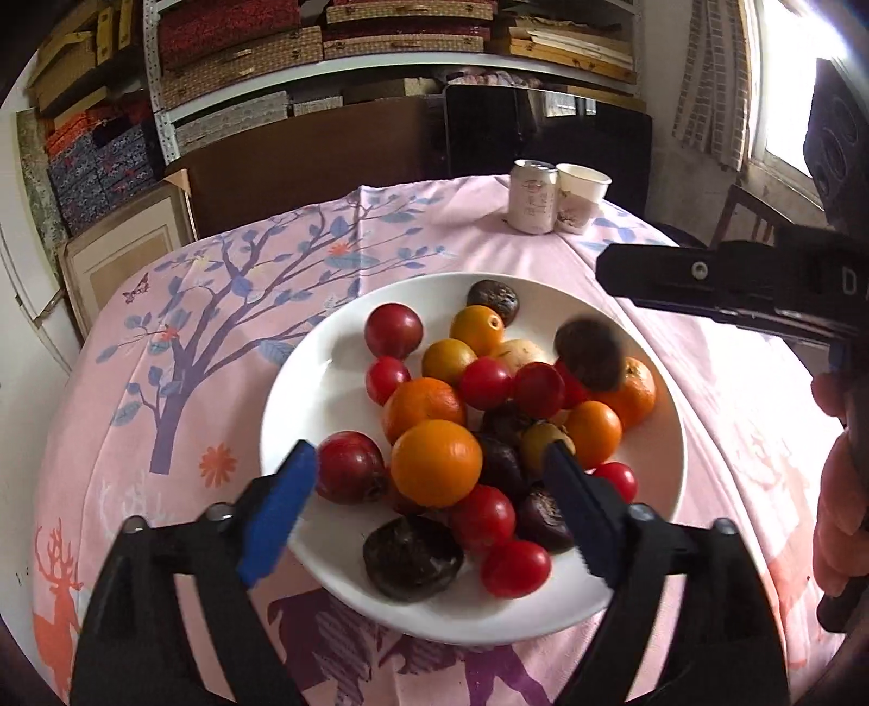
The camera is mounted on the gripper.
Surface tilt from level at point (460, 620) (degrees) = 57
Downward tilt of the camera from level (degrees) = 47
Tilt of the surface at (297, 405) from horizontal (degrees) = 47
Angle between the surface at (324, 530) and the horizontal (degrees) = 45
